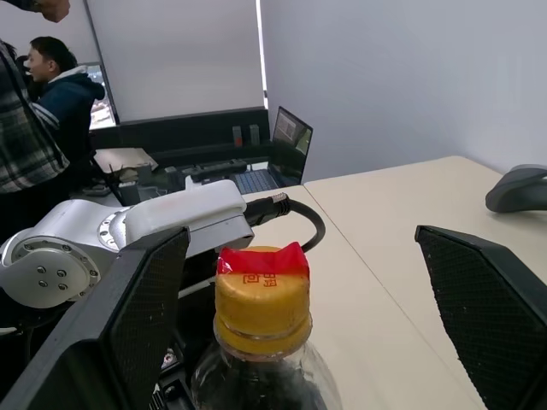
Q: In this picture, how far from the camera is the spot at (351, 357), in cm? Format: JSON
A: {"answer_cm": 33.9}
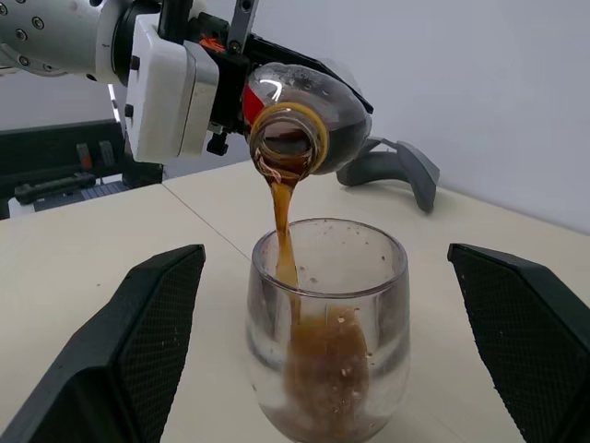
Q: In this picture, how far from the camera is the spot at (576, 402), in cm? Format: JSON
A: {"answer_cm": 6.0}
